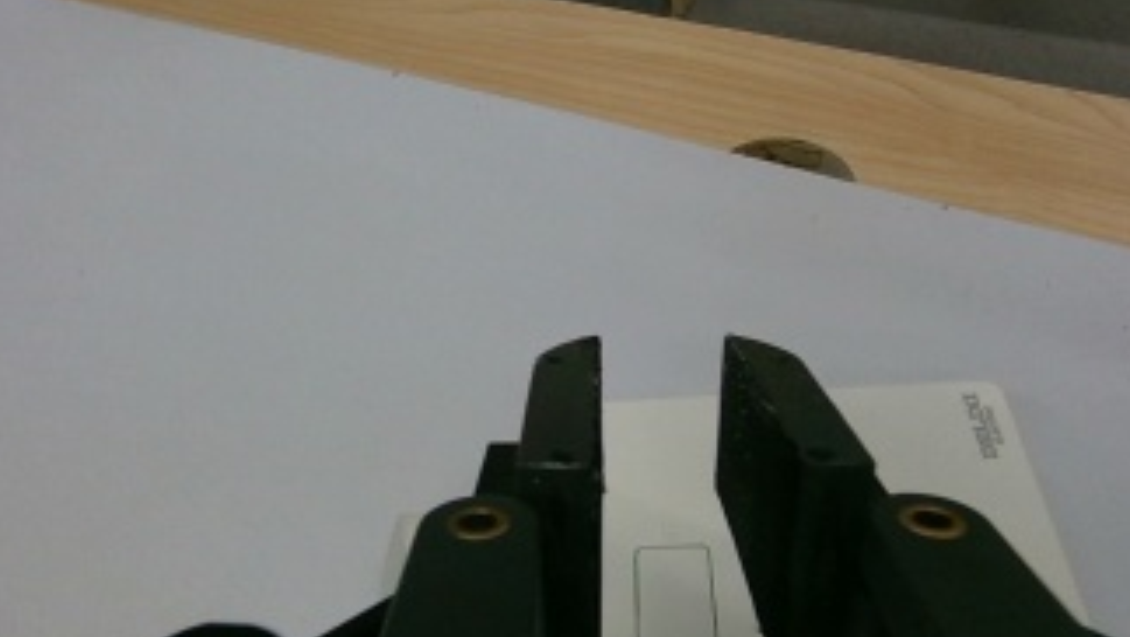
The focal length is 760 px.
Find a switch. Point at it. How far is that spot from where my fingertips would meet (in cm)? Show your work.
Where the fingertips would meet: at (657, 397), depth ≈ 11.2 cm
Switch: at (673, 568), depth ≈ 13.9 cm
Forward = object depth - fingertip depth = 13.9 - 11.2 = 2.7 cm
Right of the fingertips ≈ 0.5 cm
Down from the fingertips ≈ 3.3 cm
Total distance = √(forward² + right² + down²) = √(2.7² + 0.5² + 3.3²) = 4.3 cm
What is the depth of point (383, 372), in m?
0.205
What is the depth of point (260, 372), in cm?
20.9
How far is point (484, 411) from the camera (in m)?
0.194
